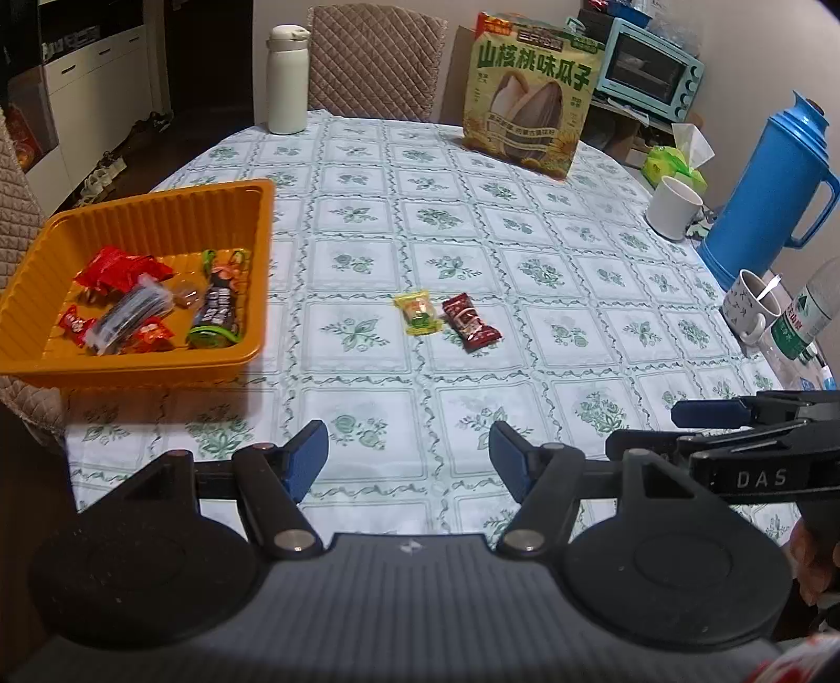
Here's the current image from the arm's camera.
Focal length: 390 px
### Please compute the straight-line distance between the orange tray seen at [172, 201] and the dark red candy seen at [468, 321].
about 305 mm

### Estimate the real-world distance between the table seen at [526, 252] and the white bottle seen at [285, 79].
about 449 mm

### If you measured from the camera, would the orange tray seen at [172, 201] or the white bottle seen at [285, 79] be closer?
the orange tray

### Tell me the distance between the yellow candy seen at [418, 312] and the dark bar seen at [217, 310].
about 168 mm

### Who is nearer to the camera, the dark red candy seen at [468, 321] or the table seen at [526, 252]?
the dark red candy

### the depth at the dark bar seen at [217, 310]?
about 293 mm

